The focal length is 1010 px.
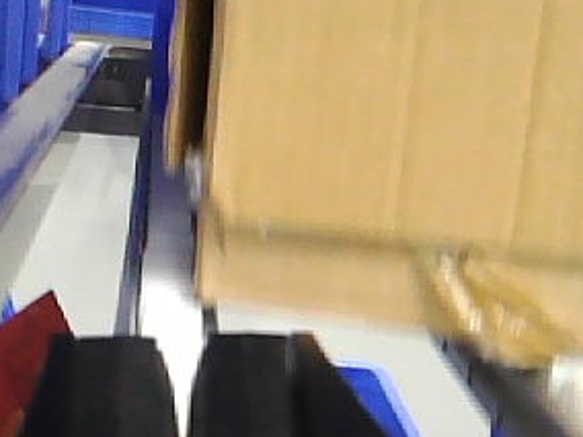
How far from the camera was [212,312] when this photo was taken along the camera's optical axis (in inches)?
15.42

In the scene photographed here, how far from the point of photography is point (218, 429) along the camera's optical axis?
0.326 ft

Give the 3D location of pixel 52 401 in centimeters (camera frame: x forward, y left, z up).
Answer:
(10.1, 2.4, -1.8)

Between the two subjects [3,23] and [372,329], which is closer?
[372,329]

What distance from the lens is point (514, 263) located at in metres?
0.368

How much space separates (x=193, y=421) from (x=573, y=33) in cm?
27.8

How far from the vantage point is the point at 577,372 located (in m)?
0.378

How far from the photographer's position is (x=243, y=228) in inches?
14.48

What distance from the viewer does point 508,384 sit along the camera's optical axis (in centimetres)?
39.1

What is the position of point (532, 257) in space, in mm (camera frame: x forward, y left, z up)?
(366, -83, -13)

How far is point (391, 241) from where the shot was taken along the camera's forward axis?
366 mm

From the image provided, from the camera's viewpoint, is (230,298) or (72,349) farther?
(230,298)

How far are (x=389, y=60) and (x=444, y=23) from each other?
0.072 feet

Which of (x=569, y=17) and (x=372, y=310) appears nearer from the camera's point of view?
(x=569, y=17)

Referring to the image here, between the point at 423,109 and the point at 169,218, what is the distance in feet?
0.569

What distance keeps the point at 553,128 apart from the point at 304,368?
26.1 cm

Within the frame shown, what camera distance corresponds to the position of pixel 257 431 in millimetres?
100

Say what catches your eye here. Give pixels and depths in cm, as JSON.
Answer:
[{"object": "cardboard box", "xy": [512, 44], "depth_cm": 34.7}]
